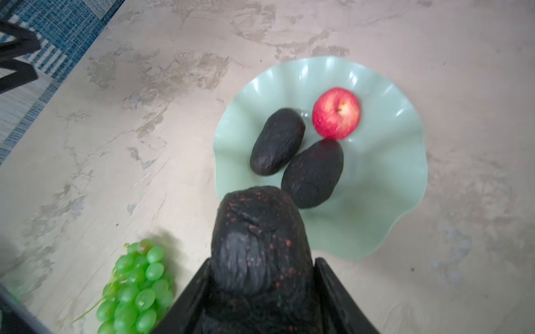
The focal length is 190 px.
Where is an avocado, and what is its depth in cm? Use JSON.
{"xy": [277, 144], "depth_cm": 22.8}
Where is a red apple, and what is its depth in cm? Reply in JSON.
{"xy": [337, 107], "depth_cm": 21.6}
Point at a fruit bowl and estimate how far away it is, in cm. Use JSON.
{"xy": [379, 189], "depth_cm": 20.1}
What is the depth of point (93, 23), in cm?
54.3
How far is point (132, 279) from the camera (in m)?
0.21
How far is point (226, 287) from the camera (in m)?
0.07
